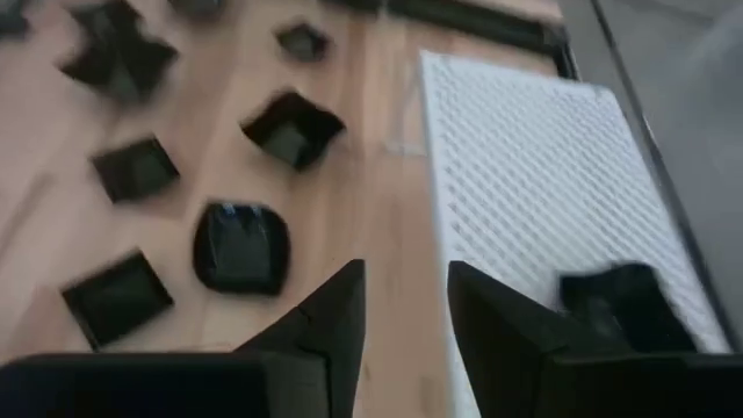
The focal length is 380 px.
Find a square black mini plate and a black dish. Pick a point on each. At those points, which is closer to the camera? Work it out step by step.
Square black mini plate: pixel (120, 297), depth ~ 30.9 cm
Black dish: pixel (240, 242), depth ~ 34.4 cm
Comparison: 30.9 < 34.4
Closer to the camera: square black mini plate
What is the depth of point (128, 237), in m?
0.340
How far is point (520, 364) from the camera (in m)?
0.065
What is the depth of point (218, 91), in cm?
44.3
